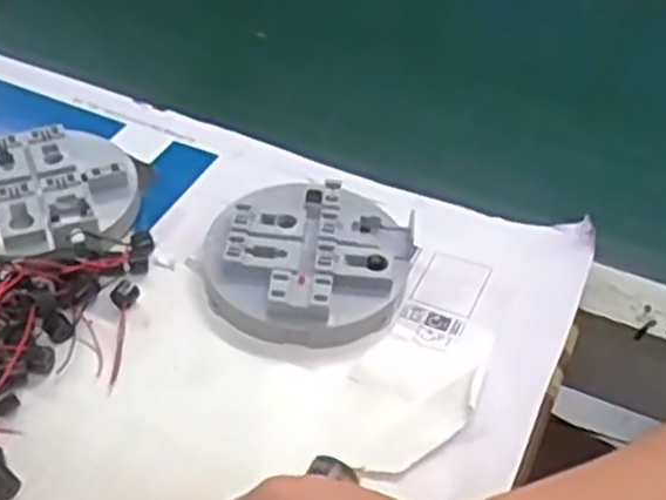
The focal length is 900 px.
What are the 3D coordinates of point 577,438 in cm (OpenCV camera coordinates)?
(20.3, 15.6, 74.8)

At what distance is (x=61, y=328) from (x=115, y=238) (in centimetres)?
5.9

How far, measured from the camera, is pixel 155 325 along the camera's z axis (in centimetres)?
43.0

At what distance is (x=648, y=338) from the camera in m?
0.449

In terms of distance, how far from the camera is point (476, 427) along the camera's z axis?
1.287ft

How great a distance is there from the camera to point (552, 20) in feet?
2.868

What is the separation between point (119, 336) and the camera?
0.423 m

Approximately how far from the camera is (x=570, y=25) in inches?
34.10

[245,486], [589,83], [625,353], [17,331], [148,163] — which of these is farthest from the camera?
[589,83]

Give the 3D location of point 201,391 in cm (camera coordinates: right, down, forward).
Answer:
(-6.0, 6.4, 40.6)

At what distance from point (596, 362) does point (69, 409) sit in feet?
0.864

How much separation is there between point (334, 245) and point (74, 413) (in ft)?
0.482

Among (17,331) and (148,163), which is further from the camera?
(148,163)

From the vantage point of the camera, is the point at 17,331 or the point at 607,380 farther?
the point at 607,380

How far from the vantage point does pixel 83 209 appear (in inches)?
18.16

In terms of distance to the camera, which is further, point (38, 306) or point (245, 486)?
point (38, 306)

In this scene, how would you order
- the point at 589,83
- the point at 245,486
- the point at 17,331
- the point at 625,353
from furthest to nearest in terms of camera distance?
1. the point at 589,83
2. the point at 625,353
3. the point at 17,331
4. the point at 245,486

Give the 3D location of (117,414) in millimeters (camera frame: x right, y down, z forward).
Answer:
(-95, 73, 394)

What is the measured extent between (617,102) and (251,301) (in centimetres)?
61.8

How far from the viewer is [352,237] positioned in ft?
1.490

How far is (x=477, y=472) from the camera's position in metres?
0.380

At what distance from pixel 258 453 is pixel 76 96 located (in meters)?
0.288

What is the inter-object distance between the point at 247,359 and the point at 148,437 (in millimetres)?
60
